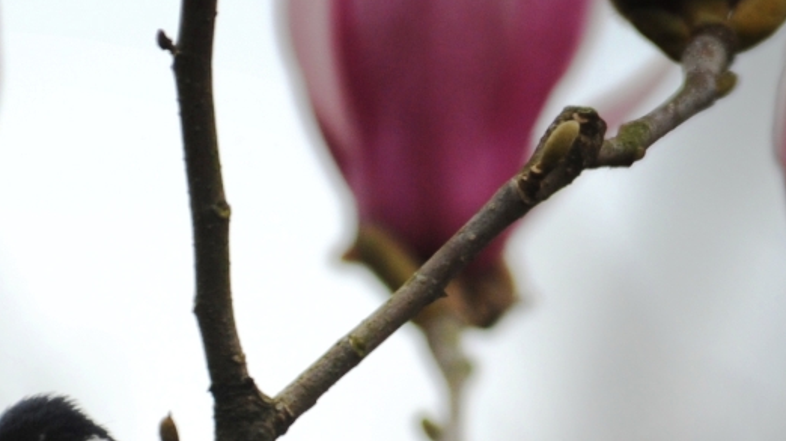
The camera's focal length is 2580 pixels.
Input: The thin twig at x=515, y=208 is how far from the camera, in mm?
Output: 519 millimeters
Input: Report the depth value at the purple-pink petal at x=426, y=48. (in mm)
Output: 586 millimeters
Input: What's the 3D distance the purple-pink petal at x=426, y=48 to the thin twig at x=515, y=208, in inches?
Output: 3.1 inches
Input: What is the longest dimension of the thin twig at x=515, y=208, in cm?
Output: 11.9 centimeters
